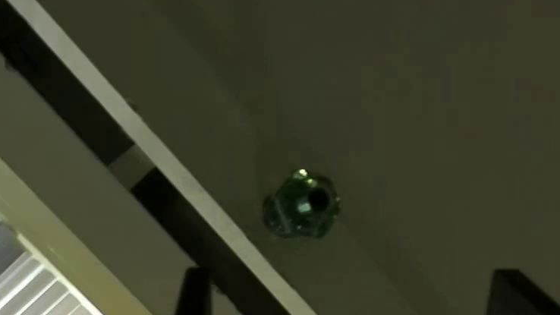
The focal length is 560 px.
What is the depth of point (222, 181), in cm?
22.2
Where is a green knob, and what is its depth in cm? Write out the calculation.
Pixel: (302, 208)
Edge pixels: (264, 203), (339, 203)
Size in the image = 339 - 264 = 75 px
Real size: about 3.0 cm
Distance from the camera = focal length * real size / size in the image = 560 * 3.0 / 75 = 22.4 cm
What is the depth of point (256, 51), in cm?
24.6
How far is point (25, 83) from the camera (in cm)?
35.1
